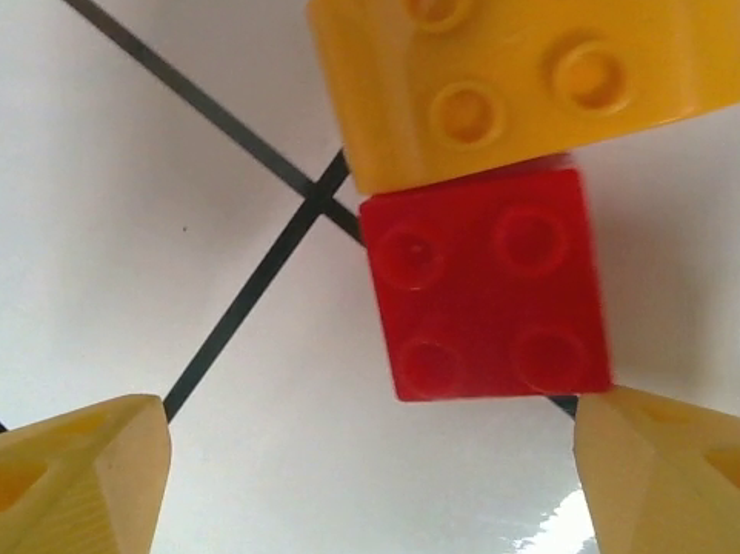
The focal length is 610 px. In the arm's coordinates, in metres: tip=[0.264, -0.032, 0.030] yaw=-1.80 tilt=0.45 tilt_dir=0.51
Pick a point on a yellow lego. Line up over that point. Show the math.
Yellow lego: at (540, 16)
Going straight down, the gripper lands at: (401, 370)
Gap right in the image ≈ 0.024 m
Gap up in the image ≈ 0.059 m
Image right, in the arm's axes = (cos(yaw), sin(yaw)) = (cos(-1.80), sin(-1.80)) = (-0.227, -0.974)
Image up, in the arm's axes = (-sin(yaw), cos(yaw)) = (0.974, -0.227)
Move = gap right · image right + gap up · image up = 0.024 · (-0.227, -0.974) + 0.059 · (0.974, -0.227) = (0.052, -0.037) m
New position = tip + move = (0.264, -0.032) + (0.052, -0.037) = (0.316, -0.069) m
Length of the move = √(0.052² + (-0.037)²) = 0.064 m
Lined up to begin with (within 0.02 m)? 0.064 ≥ 0.02, so no
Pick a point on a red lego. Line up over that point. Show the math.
Red lego: at (486, 277)
Going straight down, the gripper lands at: (401, 370)
Gap right in the image ≈ 0.018 m
Gap up in the image ≈ 0.025 m
Image right, in the arm's axes = (cos(yaw), sin(yaw)) = (cos(-1.80), sin(-1.80)) = (-0.227, -0.974)
Image up, in the arm's axes = (-sin(yaw), cos(yaw)) = (0.974, -0.227)
Move = gap right · image right + gap up · image up = 0.018 · (-0.227, -0.974) + 0.025 · (0.974, -0.227) = (0.020, -0.023) m
New position = tip + move = (0.264, -0.032) + (0.020, -0.023) = (0.284, -0.055) m
Length of the move = √(0.020² + (-0.023)²) = 0.030 m
Lined up to begin with (within 0.02 m)? 0.030 ≥ 0.02, so no
